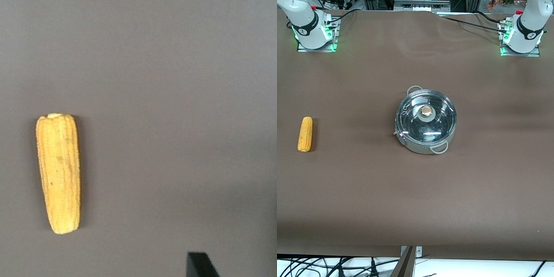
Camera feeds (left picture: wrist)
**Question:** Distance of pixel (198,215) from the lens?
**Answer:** 55.2 centimeters

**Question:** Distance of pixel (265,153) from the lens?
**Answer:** 54.3 centimeters

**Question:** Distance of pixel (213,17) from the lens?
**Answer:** 50.4 centimeters

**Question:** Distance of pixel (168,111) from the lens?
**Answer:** 52.2 centimeters

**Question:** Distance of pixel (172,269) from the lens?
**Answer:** 56.4 centimeters

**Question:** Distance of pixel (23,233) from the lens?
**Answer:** 53.9 centimeters

